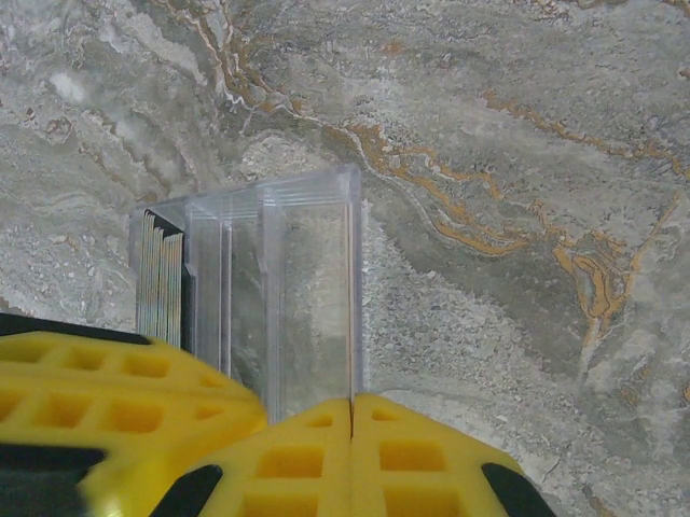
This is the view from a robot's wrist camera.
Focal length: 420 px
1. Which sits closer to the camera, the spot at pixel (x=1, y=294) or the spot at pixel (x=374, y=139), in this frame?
the spot at pixel (x=374, y=139)
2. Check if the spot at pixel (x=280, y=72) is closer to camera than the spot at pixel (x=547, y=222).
no
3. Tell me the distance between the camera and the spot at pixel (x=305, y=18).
roughly 193 mm
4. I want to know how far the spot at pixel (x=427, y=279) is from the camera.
roughly 165 mm
